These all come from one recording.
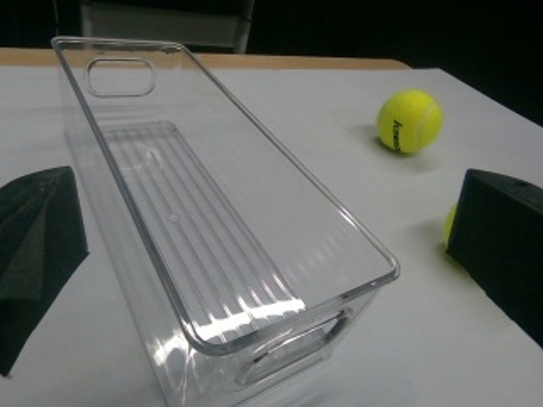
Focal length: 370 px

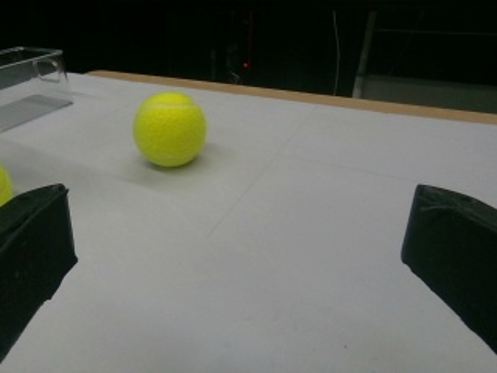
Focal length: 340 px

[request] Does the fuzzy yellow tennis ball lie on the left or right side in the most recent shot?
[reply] left
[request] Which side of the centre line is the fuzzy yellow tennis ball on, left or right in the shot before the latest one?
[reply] right
